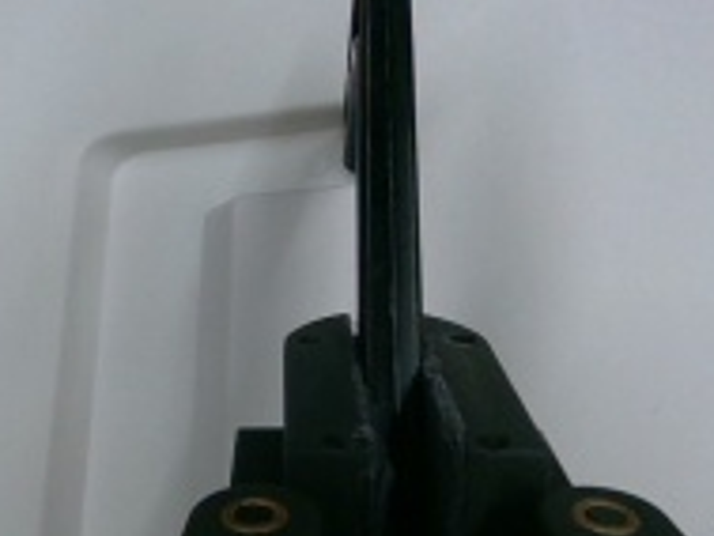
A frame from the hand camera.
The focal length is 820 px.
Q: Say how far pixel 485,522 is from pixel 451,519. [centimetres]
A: 0.3 cm
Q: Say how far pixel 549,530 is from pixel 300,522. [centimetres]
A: 2.2 cm
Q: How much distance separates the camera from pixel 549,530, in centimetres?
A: 7.1 cm
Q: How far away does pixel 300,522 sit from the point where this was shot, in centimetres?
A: 7.0 cm
